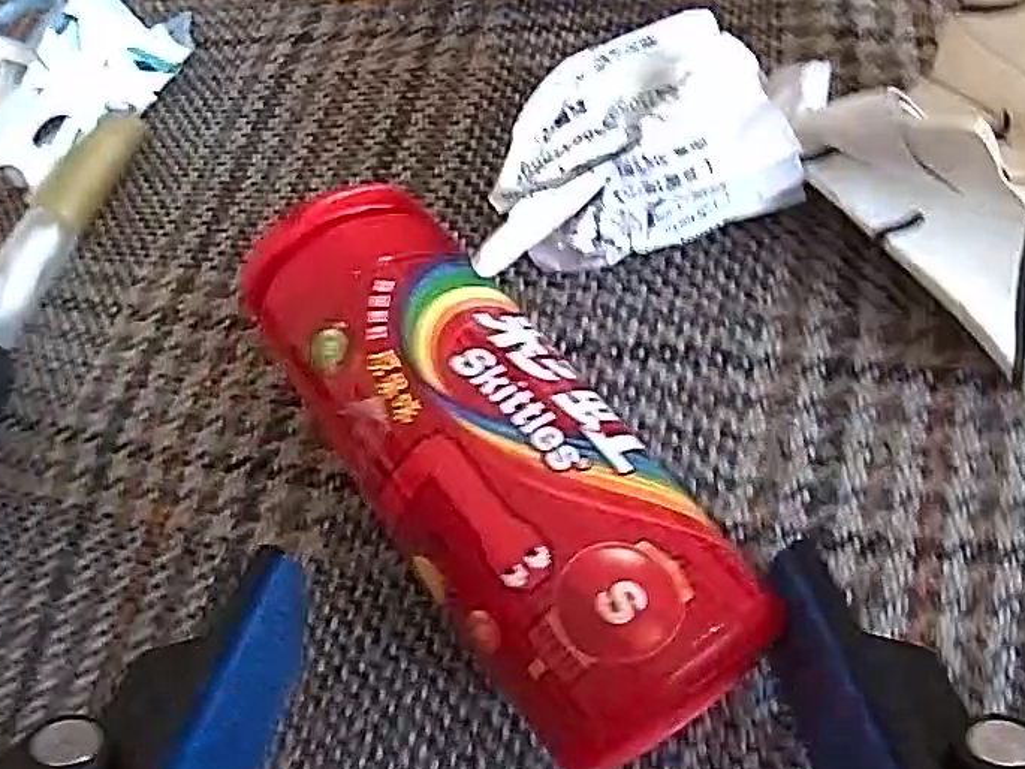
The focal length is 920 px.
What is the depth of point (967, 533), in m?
0.12
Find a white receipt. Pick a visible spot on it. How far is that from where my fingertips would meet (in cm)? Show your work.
Where the fingertips would meet: at (531, 590), depth ≈ 12.9 cm
White receipt: at (657, 139), depth ≈ 13.3 cm
Forward = object depth − fingertip depth = 13.3 − 12.9 = 0.4 cm
Right of the fingertips ≈ 1.9 cm
Down from the fingertips ≈ -6.6 cm
Distance = √(forward² + right² + down²) = √(0.4² + 1.9² + (-6.6)²) = 6.9 cm
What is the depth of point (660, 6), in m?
0.19
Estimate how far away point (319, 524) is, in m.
0.14
